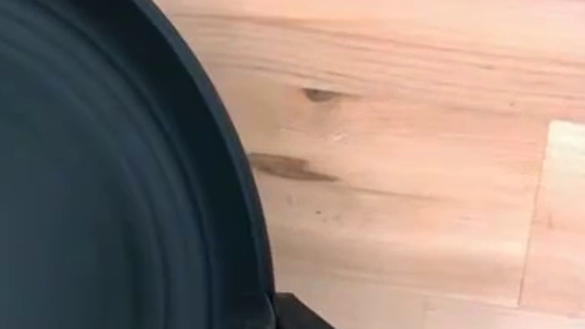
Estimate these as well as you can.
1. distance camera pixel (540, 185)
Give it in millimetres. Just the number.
140
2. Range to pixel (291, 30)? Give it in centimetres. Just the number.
14.1
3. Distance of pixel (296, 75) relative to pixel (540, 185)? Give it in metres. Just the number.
0.065
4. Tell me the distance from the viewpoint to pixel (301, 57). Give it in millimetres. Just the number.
140
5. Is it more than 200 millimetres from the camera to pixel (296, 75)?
no
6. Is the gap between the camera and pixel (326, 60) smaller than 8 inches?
yes
